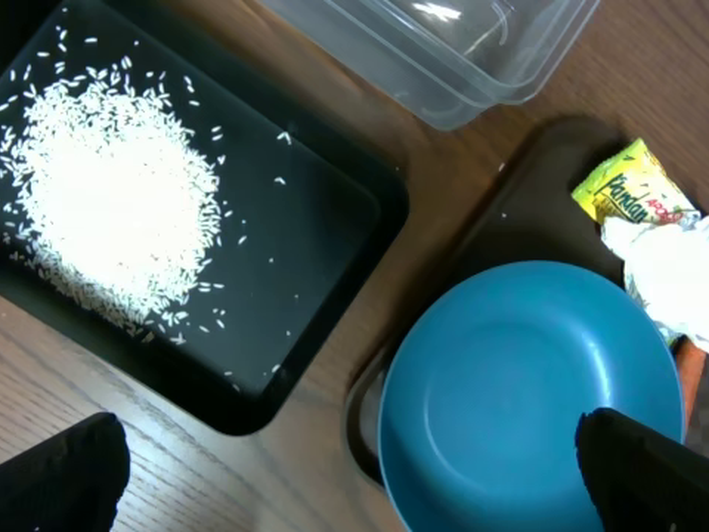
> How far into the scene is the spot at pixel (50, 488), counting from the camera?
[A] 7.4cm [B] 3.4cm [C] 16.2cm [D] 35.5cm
A
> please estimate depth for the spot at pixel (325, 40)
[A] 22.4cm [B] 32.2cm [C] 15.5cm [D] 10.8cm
B
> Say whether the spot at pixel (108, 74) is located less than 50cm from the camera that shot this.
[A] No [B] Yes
B
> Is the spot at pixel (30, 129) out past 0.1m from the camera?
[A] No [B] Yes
B
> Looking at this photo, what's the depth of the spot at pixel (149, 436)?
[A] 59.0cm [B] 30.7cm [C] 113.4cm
B
